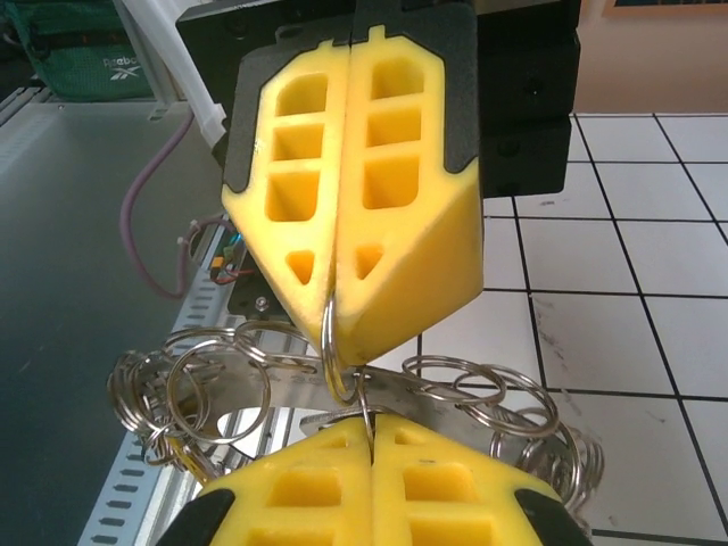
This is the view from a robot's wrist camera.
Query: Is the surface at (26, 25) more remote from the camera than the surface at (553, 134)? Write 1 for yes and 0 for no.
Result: 1
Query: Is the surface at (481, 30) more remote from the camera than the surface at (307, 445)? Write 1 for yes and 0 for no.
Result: 1
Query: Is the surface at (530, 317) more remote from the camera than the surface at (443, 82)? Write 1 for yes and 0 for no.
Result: 1
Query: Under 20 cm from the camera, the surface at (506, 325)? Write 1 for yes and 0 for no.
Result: 0
